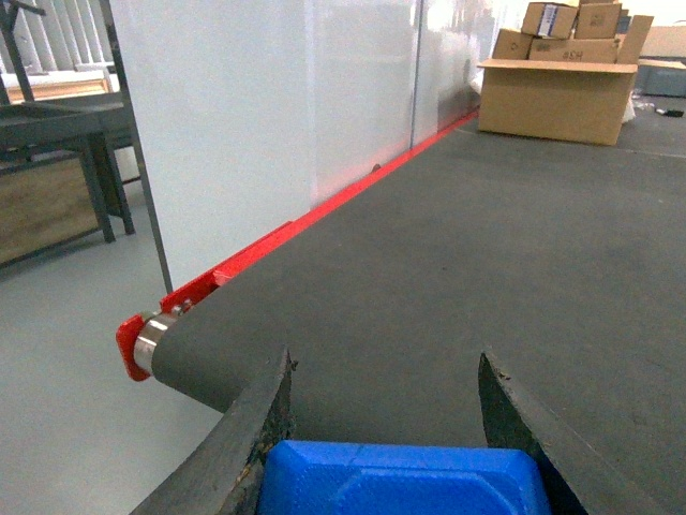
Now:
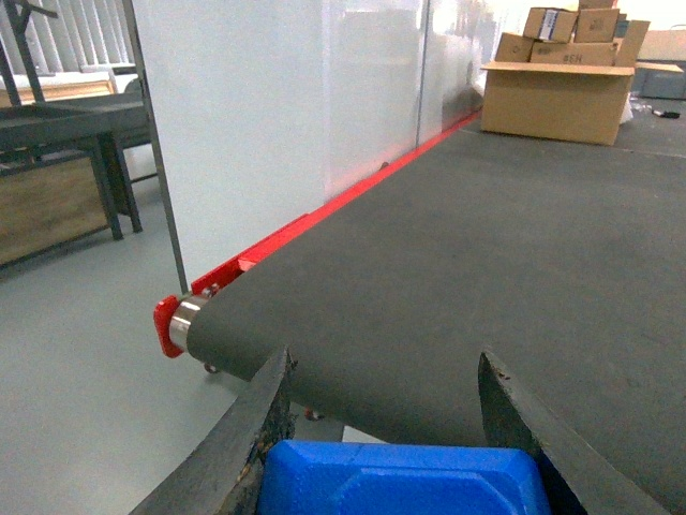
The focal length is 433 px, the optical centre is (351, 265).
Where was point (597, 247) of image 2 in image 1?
[598, 257]
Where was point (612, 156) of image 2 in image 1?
[614, 157]
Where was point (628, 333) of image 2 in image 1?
[632, 357]
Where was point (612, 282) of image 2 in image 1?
[614, 298]
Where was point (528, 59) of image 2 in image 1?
[527, 56]
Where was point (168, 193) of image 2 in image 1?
[152, 197]
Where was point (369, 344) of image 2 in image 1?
[348, 372]
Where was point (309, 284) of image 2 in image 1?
[287, 301]
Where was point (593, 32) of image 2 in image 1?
[594, 28]
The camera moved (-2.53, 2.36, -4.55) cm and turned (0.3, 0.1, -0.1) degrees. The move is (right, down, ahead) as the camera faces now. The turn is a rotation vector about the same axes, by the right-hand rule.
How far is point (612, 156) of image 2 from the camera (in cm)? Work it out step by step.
In image 1: (614, 157)
Lens distortion: small
Without the rotation = (614, 157) rotated by (-0.3, -0.1, 0.1) degrees = (613, 160)
Parallax in y = 160 − 156 = 4 px, too small to triangulate
Estimated depth ≈ 129.0 cm
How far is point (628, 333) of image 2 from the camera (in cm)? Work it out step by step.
In image 1: (632, 357)
Lens distortion: small
Without the rotation = (632, 357) rotated by (-0.3, -0.1, 0.1) degrees = (631, 360)
Parallax in y = 360 − 333 = 27 px
Pixels from centre = 360 − 265 = 95 px
Depth = (focal length × move down − pixels from centre × move ahead) ÷ parallax = (433 × 2.36 − 95 × (-4.55)) ÷ 27 = (1021.88 − (-432.25)) ÷ 27 = 1454.13 ÷ 27 = 53.9 cm
